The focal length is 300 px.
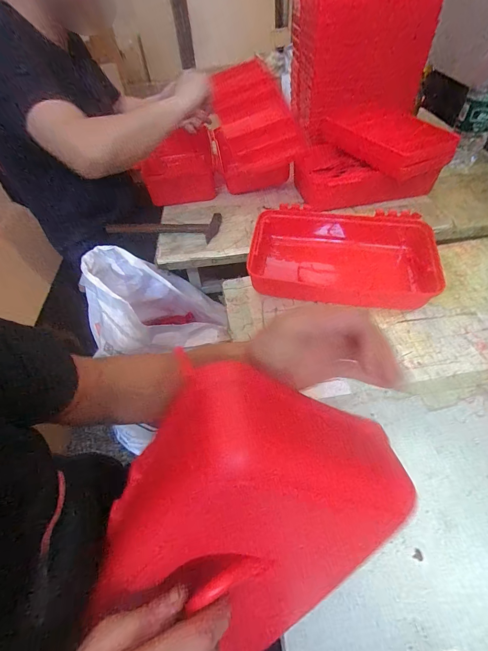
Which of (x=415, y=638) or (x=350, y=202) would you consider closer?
(x=415, y=638)

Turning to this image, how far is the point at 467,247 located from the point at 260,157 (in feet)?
1.800

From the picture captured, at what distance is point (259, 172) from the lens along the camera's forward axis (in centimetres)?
81.0

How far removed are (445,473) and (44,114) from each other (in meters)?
0.950

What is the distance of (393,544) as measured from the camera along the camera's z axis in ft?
1.172

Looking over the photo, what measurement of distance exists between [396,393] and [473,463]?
0.417 ft

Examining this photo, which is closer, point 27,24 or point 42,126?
point 42,126

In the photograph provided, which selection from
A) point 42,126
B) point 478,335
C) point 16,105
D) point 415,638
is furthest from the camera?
point 16,105

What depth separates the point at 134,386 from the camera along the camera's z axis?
1.099 ft

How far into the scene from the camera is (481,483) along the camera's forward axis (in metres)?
0.393

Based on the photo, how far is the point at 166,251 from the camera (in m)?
0.727

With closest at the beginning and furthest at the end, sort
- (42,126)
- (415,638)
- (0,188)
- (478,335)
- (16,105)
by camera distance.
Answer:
1. (415,638)
2. (478,335)
3. (42,126)
4. (16,105)
5. (0,188)

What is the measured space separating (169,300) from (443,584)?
82.6 cm

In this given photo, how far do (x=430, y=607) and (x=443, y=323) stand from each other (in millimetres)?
427

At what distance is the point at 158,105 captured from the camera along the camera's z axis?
0.707 m

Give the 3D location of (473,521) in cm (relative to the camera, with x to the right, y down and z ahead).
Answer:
(28.4, 24.2, 36.9)

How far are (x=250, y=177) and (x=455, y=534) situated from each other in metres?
0.847

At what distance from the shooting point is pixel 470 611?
0.319 m

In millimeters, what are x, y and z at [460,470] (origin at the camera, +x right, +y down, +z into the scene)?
(293, 197, 405)

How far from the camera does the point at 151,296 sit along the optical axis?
89.5cm

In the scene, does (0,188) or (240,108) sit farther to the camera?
(0,188)

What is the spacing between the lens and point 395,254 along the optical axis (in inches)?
26.17

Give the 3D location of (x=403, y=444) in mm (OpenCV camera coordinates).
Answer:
(229, 171, 428)
